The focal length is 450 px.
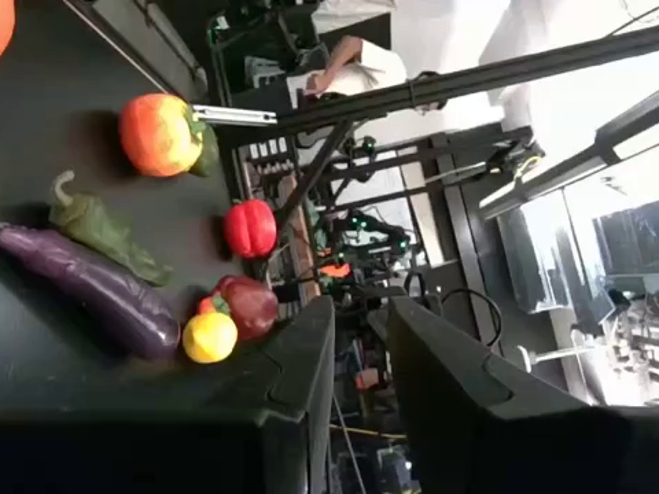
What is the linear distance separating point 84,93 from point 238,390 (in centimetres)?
37.6

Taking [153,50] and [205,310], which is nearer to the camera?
[205,310]

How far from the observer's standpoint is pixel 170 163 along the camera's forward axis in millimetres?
409

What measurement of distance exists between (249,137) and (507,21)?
3.178m

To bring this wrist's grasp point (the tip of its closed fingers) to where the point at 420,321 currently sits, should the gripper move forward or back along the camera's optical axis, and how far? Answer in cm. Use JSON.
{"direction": "back", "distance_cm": 1.9}

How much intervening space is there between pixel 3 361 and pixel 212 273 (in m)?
0.343

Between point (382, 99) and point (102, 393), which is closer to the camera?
point (102, 393)

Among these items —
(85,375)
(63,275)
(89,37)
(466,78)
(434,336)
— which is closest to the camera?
(434,336)

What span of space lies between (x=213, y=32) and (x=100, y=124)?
556 millimetres

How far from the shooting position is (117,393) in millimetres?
310

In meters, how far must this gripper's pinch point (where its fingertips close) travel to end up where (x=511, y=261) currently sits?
4.170

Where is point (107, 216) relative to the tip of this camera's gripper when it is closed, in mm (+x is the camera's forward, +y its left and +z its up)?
(188, 158, 39)

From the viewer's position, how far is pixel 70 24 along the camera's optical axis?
36.3 centimetres

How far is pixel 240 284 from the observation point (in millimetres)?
550

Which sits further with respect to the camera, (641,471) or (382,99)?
(382,99)

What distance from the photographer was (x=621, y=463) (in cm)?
3.7

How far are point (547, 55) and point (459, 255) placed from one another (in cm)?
321.3

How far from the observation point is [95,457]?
0.036m

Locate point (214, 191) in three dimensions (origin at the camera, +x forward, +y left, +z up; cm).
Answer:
(66.6, 17.0, 8.3)

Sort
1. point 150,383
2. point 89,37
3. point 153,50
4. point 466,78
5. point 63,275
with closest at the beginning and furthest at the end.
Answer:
point 63,275 < point 150,383 < point 89,37 < point 153,50 < point 466,78

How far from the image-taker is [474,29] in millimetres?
2962

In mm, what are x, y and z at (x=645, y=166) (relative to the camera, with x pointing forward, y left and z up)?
(3002, -2137, 542)

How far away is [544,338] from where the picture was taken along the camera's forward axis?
3.870 metres

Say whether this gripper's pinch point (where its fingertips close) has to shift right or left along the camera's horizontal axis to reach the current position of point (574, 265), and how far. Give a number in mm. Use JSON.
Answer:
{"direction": "right", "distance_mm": 1973}

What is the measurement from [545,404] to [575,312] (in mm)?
4148

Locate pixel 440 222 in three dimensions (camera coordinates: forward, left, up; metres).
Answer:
(3.774, -0.927, 0.202)

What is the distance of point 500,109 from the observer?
2.894m
